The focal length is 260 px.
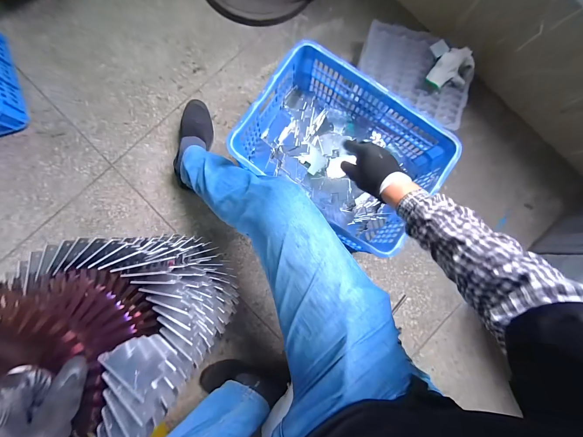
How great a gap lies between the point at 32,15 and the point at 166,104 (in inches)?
16.83

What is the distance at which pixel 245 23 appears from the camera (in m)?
0.83

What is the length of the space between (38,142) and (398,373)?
108.2 cm

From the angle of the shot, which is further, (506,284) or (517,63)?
(517,63)

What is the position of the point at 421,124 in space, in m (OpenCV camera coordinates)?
(0.311, -0.224, 0.625)

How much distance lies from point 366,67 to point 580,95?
558 millimetres

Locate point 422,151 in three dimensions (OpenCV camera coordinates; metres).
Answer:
(0.358, -0.183, 0.714)

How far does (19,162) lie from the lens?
0.75 metres

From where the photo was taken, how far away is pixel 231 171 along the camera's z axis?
0.61m

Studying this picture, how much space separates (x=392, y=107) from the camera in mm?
628

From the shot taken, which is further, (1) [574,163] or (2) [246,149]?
(1) [574,163]

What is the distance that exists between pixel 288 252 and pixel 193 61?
739 mm

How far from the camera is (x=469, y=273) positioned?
1.158 feet

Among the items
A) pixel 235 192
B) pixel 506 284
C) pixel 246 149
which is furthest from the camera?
pixel 246 149

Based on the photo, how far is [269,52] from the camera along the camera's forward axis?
33.12 inches

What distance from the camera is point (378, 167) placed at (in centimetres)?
45.9

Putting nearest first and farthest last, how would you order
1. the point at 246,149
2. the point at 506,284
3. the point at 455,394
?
the point at 506,284
the point at 246,149
the point at 455,394

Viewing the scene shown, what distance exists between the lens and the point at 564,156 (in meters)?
0.83

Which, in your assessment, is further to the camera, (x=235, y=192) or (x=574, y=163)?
(x=574, y=163)

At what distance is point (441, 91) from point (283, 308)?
2.442ft

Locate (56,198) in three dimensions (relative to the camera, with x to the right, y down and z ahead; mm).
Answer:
(-693, -60, 770)

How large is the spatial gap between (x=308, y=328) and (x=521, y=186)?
885 millimetres

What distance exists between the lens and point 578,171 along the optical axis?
82.0cm
